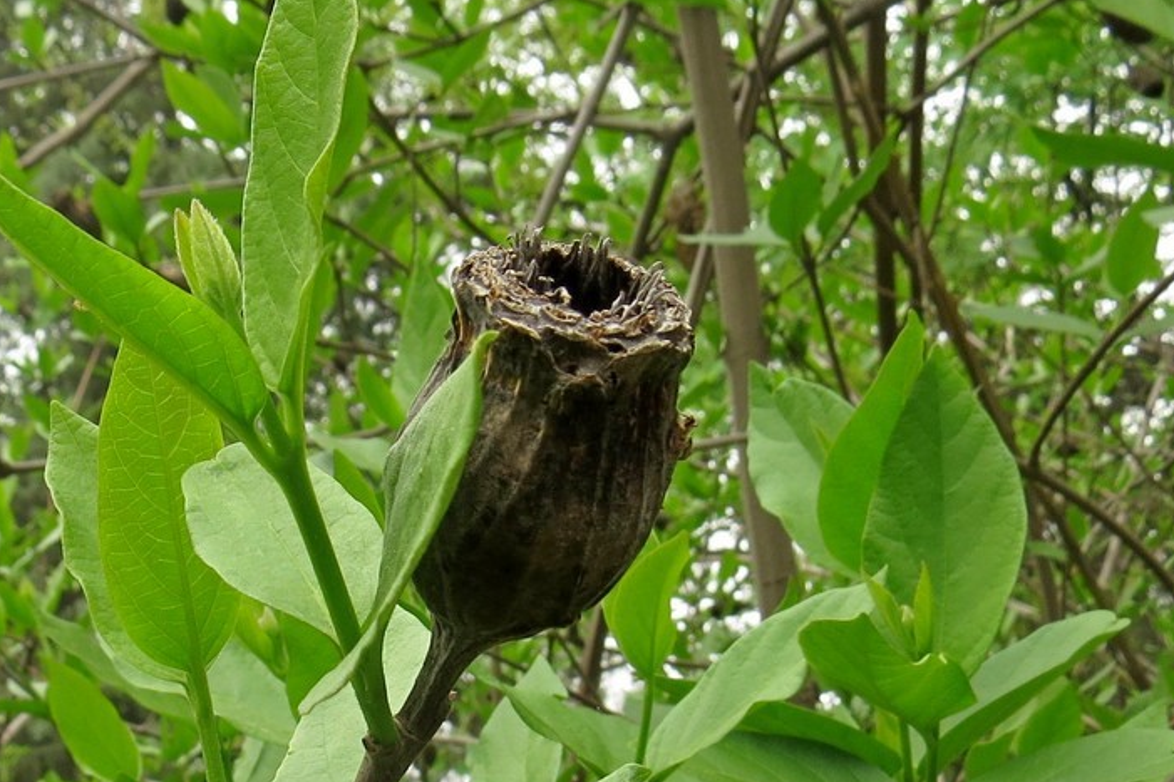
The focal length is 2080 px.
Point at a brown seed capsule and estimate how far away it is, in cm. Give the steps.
Location: (558, 432)
Opposite edges: (506, 638), (595, 240)
Size in the image = √((595 - 506)² + (638 - 240)²) = 408 px
Real size ≈ 3.4 cm
Depth = focal length × real size / size in the image = 2080 × 3.4 / 408 = 17.3 cm
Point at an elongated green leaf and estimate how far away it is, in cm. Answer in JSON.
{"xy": [293, 146], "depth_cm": 16.5}
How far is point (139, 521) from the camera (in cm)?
18.8
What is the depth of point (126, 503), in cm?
18.7
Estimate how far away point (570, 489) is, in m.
0.170
